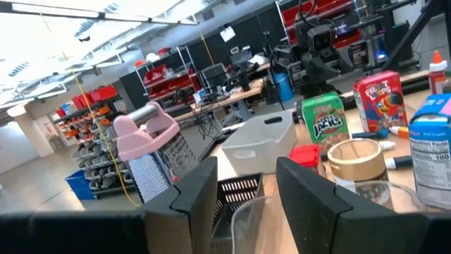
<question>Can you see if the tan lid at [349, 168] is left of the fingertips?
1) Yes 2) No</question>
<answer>2</answer>
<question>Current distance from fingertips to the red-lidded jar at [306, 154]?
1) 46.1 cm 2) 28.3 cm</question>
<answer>2</answer>
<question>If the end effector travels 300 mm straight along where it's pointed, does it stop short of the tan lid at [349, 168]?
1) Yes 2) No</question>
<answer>2</answer>
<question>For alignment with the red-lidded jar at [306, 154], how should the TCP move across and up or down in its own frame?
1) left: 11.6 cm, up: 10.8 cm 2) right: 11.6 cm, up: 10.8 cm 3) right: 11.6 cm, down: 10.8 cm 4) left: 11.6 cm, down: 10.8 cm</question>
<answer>3</answer>
